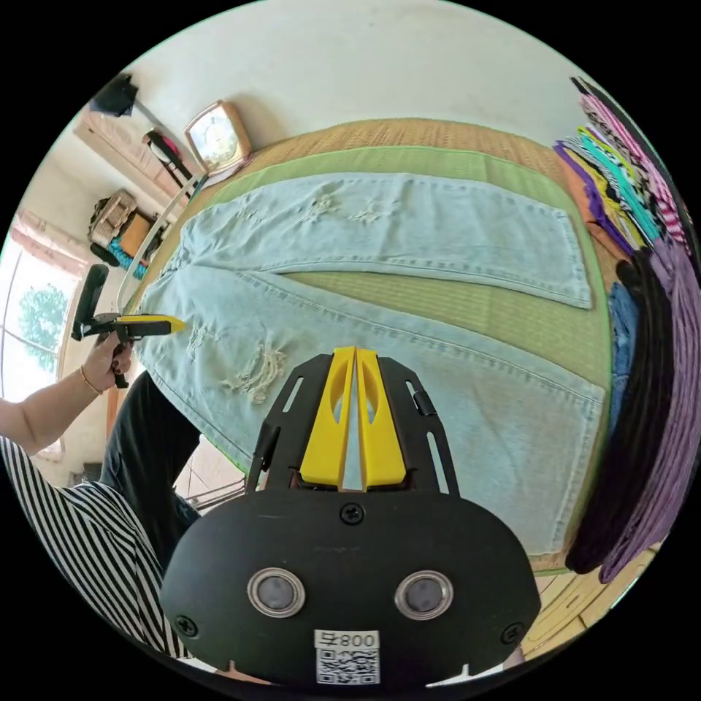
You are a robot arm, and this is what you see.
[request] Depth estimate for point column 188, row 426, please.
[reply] About 378mm
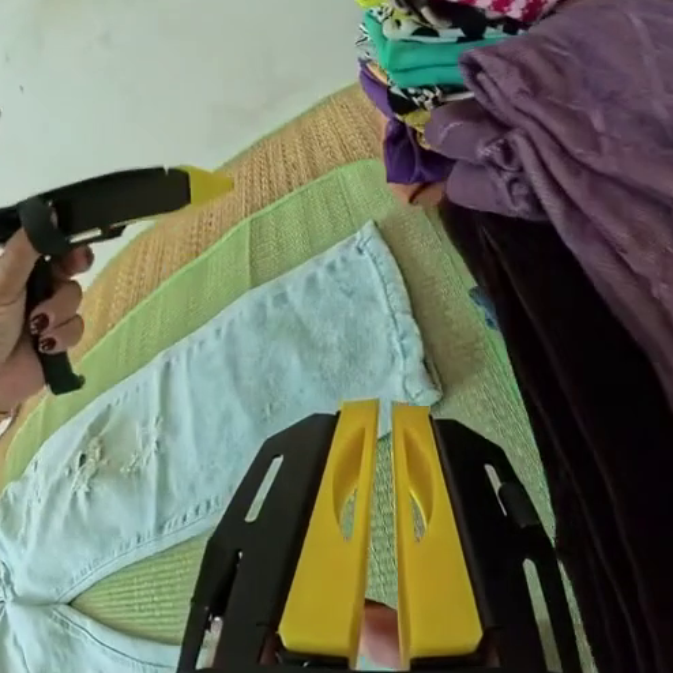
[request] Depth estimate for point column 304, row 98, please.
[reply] About 577mm
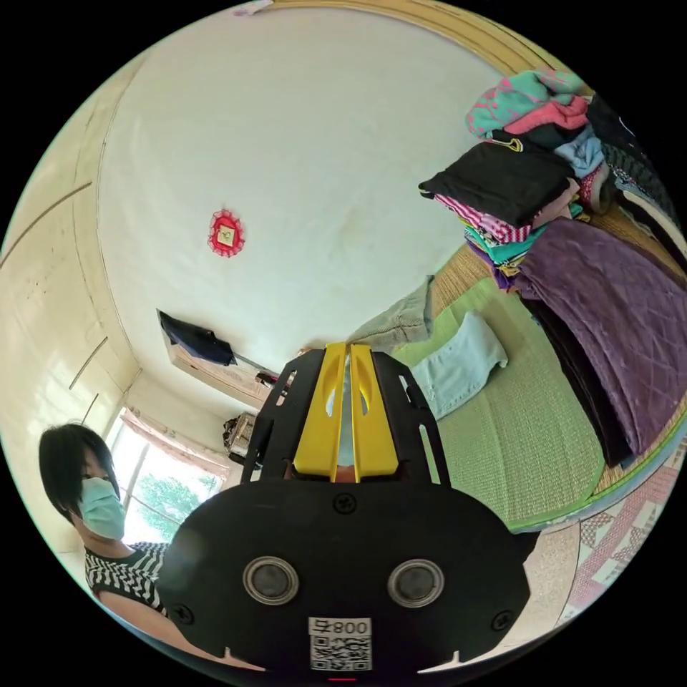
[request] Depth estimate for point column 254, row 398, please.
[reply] About 2082mm
